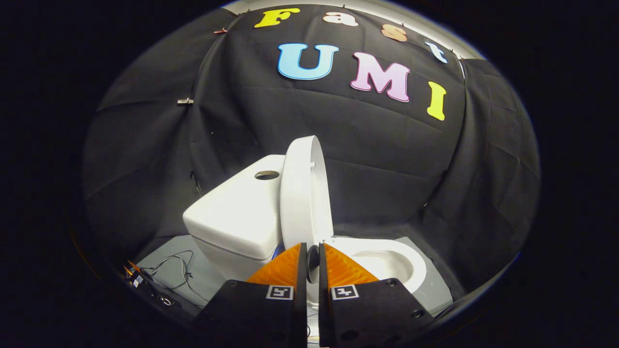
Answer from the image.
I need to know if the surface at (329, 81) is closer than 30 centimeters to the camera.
no
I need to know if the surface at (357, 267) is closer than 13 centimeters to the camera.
yes
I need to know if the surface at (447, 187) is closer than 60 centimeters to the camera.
no
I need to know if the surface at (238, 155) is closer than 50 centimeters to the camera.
no
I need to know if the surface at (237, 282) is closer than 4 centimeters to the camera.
no
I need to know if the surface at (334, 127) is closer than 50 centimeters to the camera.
no
